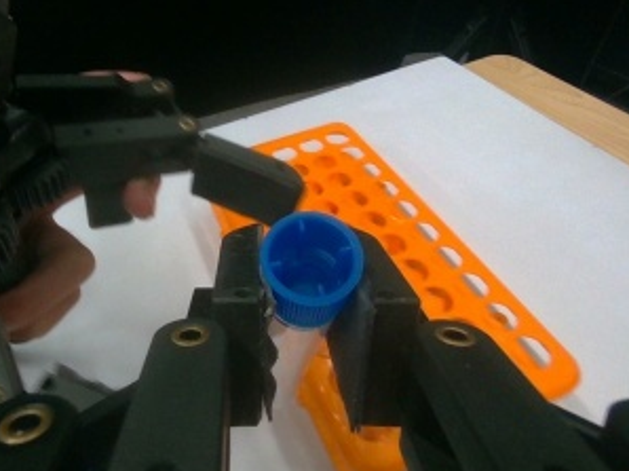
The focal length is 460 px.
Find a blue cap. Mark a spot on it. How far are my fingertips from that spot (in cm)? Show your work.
Where the fingertips would meet: at (286, 266), depth ≈ 11.2 cm
Blue cap: at (311, 250), depth ≈ 8.9 cm
Forward = object depth − fingertip depth = 8.9 − 11.2 = -2.3 cm
Right of the fingertips ≈ 0.3 cm
Down from the fingertips ≈ -0.5 cm
Total distance = √(forward² + right² + down²) = √((-2.3)² + 0.3² + (-0.5)²) = 2.4 cm
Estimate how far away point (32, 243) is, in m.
0.177
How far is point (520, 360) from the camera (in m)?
0.225
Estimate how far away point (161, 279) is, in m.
0.341
